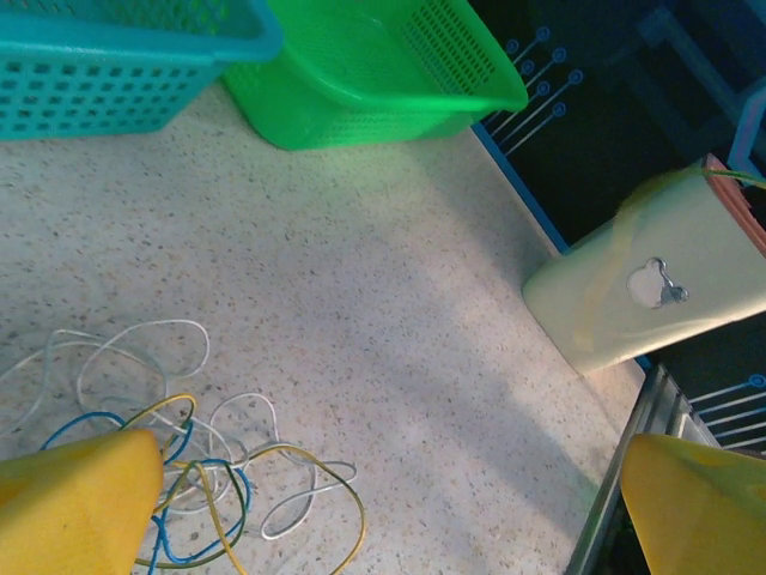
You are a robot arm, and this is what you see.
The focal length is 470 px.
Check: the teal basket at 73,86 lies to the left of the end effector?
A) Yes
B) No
A)
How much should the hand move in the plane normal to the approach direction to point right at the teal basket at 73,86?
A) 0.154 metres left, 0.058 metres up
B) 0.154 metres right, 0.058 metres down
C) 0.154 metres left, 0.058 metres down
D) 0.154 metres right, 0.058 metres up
A)
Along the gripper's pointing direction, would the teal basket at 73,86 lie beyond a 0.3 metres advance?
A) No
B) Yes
A)
